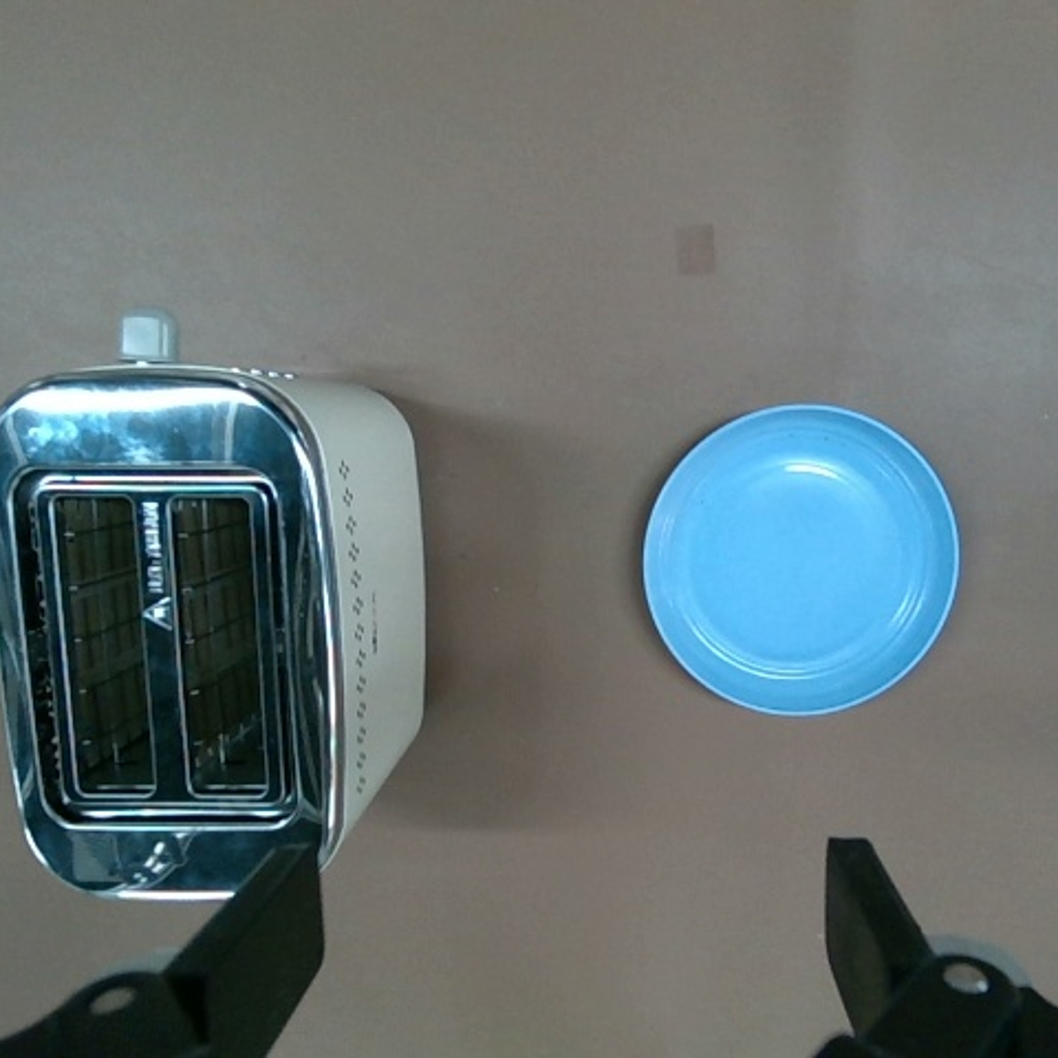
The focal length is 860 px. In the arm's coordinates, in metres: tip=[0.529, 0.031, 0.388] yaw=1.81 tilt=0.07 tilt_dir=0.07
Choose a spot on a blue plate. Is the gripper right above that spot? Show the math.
Blue plate: at (799, 534)
Going straight down, the gripper lands at: (624, 539)
Error right in the image ~ 0.113 m
Error up in the image ~ 0.001 m
Image right, in the arm's axes = (cos(yaw), sin(yaw)) = (cos(1.81), sin(1.81)) = (-0.237, 0.972)
Image up, in the arm's axes = (-sin(yaw), cos(yaw)) = (-0.972, -0.237)
Move = error right * image right + error up * image up = 0.113 * (-0.237, 0.972) + 0.001 * (-0.972, -0.237) = (-0.028, 0.110) m
New position = tip + move = (0.529, 0.031) + (-0.028, 0.110) = (0.501, 0.141) m
Length of the move = sqrt((-0.028)**2 + 0.110**2) = 0.114 m
Lined up (within 0.02 m)? 0.114 >= 0.02, so no
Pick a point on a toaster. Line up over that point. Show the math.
Toaster: at (208, 552)
Going straight down, the gripper lands at: (624, 539)
Error right in the image ~ -0.189 m
Error up in the image ~ 0.023 m
Image right, in the arm's axes = (cos(yaw), sin(yaw)) = (cos(1.81), sin(1.81)) = (-0.237, 0.972)
Image up, in the arm's axes = (-sin(yaw), cos(yaw)) = (-0.972, -0.237)
Move = error right * image right + error up * image up = -0.189 * (-0.237, 0.972) + 0.023 * (-0.972, -0.237) = (0.022, -0.189) m
New position = tip + move = (0.529, 0.031) + (0.022, -0.189) = (0.551, -0.158) m
Length of the move = sqrt(0.022**2 + (-0.189)**2) = 0.190 m
Already lined up (within 0.02 m)? 0.190 >= 0.02, so no
